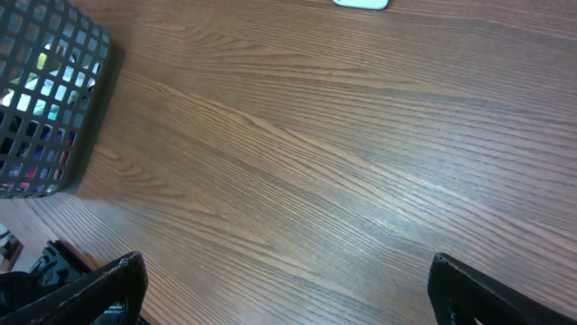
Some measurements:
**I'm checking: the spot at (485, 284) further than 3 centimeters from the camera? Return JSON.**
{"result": true}

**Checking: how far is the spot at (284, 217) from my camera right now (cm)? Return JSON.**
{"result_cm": 41.5}

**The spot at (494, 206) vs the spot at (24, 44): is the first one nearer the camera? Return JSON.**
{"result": true}

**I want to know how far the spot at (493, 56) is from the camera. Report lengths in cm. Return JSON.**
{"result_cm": 36.0}

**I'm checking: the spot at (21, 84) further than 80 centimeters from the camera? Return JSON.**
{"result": false}

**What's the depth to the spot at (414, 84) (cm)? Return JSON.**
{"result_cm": 38.8}

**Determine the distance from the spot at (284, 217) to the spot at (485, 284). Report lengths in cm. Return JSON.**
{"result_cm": 35.2}

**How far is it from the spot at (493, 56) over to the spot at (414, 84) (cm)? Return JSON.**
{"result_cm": 9.6}

